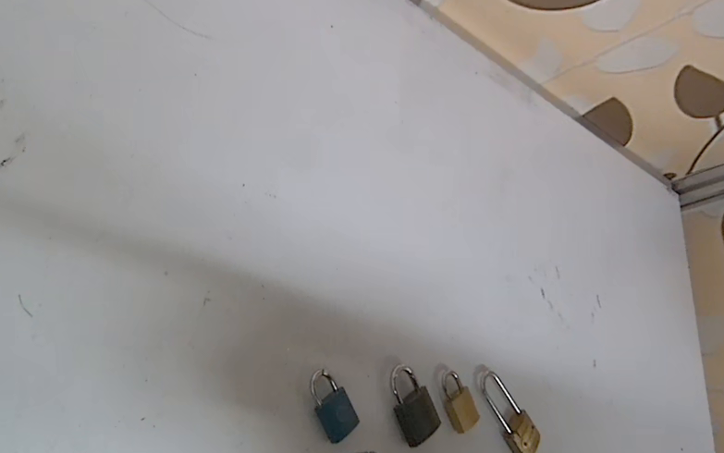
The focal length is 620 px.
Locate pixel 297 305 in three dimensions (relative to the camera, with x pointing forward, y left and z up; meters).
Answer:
(0.402, 0.044, -0.049)

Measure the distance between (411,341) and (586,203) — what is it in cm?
33.0

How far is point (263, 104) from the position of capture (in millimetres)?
429

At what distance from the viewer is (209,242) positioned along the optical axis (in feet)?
1.217

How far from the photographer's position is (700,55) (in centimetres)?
69.2

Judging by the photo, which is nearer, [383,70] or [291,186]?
[291,186]

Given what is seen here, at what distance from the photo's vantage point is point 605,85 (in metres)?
0.739

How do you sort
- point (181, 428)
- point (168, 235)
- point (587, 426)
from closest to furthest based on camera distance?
point (181, 428) < point (168, 235) < point (587, 426)

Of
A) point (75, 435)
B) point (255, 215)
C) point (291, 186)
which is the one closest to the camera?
point (75, 435)

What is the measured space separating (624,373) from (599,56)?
31.3 cm

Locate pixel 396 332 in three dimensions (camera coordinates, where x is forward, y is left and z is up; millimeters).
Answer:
(456, -23, -73)

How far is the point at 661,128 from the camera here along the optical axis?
31.78 inches

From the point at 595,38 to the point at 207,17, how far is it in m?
0.433

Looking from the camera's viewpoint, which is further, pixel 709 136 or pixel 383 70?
pixel 709 136

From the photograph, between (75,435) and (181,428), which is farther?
(181,428)

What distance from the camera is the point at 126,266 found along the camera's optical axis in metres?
0.331

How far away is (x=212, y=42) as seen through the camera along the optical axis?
414 millimetres

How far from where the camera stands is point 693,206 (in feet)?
2.997

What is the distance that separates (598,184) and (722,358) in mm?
300

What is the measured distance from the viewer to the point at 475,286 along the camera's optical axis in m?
0.532

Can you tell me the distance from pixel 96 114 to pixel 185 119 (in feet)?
0.183

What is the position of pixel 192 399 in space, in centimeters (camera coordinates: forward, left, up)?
(33.6, 9.6, -9.1)

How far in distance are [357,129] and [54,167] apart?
236 mm
